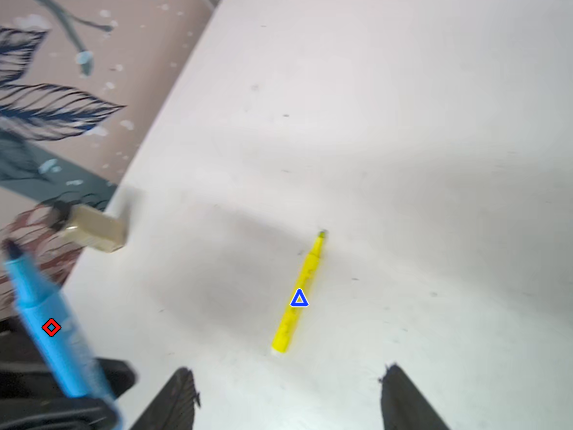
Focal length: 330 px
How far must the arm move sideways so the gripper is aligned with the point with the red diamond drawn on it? Close to 5 inches to the left.
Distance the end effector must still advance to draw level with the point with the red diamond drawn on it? Still 2 inches.
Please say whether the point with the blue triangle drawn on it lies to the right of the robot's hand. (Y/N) Y
